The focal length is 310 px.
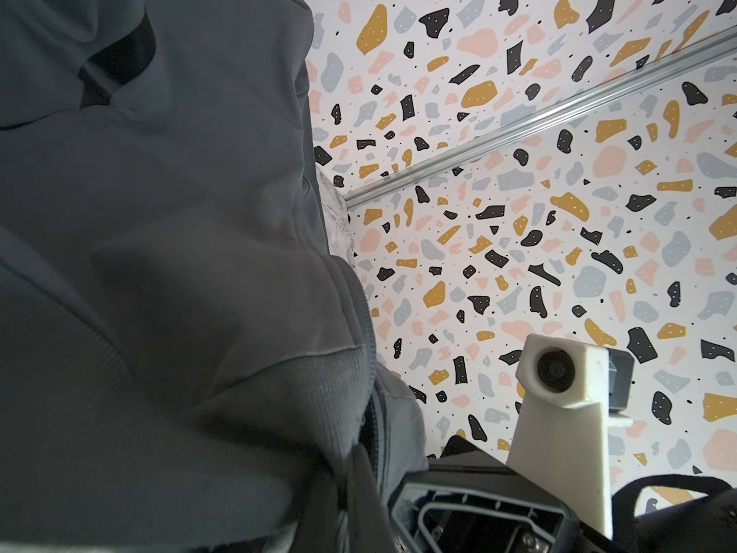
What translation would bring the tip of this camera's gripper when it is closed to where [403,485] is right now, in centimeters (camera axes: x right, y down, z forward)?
(2.3, 2.0, 2.7)

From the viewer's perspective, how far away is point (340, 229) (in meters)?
0.672

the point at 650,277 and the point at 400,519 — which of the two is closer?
the point at 400,519

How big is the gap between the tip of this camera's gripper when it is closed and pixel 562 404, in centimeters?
12.4

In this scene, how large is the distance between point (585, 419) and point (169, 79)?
31.0cm

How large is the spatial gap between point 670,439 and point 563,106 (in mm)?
604

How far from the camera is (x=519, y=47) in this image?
0.557 metres

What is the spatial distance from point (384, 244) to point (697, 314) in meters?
0.578

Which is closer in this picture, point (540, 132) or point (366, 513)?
point (366, 513)

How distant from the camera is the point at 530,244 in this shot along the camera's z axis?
69.1 cm

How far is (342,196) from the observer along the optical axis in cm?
80.9

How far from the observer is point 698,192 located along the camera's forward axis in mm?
632

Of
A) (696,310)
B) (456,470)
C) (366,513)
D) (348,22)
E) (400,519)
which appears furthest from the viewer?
(696,310)

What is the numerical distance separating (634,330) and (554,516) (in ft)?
2.055

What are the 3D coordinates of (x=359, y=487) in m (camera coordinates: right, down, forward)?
(-0.002, 0.047, 0.072)

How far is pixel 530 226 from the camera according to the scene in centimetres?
69.8

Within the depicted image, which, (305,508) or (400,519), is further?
(400,519)

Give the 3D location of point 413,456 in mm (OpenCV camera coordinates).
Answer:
(18, 70, 129)

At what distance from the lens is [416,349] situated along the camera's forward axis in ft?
2.310

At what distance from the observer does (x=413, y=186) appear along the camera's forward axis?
2.583 feet

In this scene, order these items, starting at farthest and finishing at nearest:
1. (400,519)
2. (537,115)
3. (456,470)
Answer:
(537,115), (456,470), (400,519)

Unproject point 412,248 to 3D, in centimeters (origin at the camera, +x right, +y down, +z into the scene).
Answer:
(10.1, -6.0, 75.8)

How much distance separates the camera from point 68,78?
0.159 metres

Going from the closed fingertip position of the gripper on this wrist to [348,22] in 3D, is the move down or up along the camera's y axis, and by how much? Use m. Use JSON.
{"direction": "up", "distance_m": 0.387}

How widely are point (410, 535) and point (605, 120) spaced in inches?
32.48

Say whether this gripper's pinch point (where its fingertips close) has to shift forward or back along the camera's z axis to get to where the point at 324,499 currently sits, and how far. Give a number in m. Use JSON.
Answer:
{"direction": "back", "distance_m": 0.022}

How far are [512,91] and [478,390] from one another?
21.68 inches
